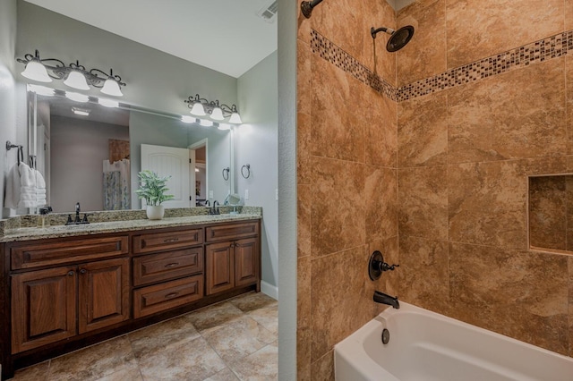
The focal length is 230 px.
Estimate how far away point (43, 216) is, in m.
1.97
